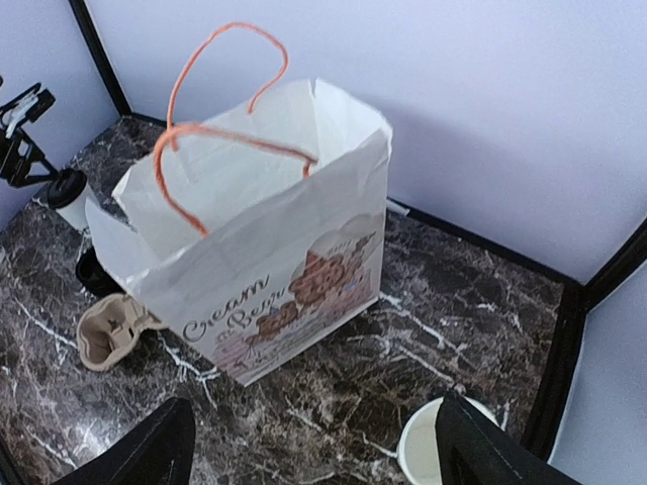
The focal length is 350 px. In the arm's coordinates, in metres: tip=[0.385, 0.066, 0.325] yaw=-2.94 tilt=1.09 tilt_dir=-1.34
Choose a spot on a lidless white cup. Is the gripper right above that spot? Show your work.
Lidless white cup: at (419, 462)
Where the gripper would land: (331, 453)
Gap right in the picture ≈ 0.072 m
Gap up in the picture ≈ -0.017 m
Picture right, in the arm's axes = (cos(yaw), sin(yaw)) = (cos(-2.94), sin(-2.94)) = (-0.980, -0.200)
Picture up, in the arm's axes = (-sin(yaw), cos(yaw)) = (0.200, -0.980)
Move = gap right * picture right + gap up * picture up = 0.072 * (-0.980, -0.200) + (-0.017) * (0.200, -0.980) = (-0.074, 0.002) m
Goal = tip + move = (0.385, 0.066) + (-0.074, 0.002) = (0.311, 0.068) m
Distance to move = sqrt((-0.074)^2 + 0.002^2) = 0.074 m
Lined up (within 0.02 m)? 0.074 >= 0.02, so no
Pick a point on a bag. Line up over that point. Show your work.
Bag: at (279, 265)
Where the gripper would land: (331, 453)
Gap right in the picture ≈ -0.035 m
Gap up in the picture ≈ 0.131 m
Picture right, in the arm's axes = (cos(yaw), sin(yaw)) = (cos(-2.94), sin(-2.94)) = (-0.980, -0.200)
Picture up, in the arm's axes = (-sin(yaw), cos(yaw)) = (0.200, -0.980)
Move = gap right * picture right + gap up * picture up = -0.035 * (-0.980, -0.200) + 0.131 * (0.200, -0.980) = (0.061, -0.121) m
Goal = tip + move = (0.385, 0.066) + (0.061, -0.121) = (0.446, -0.055) m
Distance to move = sqrt(0.061^2 + (-0.121)^2) = 0.136 m
Lined up before moving (within 0.02 m)? 0.136 >= 0.02, so no
